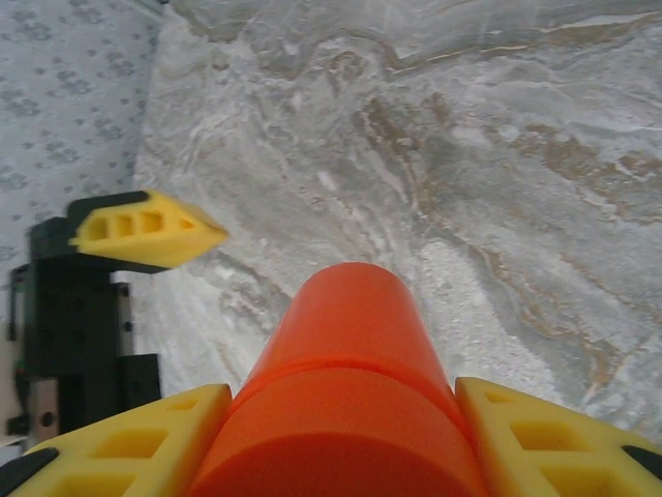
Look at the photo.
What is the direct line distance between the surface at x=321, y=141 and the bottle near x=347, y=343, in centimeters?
39.1 cm

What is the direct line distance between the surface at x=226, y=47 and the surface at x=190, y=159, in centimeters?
16.7 cm

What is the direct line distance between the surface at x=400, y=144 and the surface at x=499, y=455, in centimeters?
34.8 cm

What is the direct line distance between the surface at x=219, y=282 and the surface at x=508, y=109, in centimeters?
39.4 cm

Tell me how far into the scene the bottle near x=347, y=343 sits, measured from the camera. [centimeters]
8.0 cm

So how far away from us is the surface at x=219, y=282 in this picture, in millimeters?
538 mm

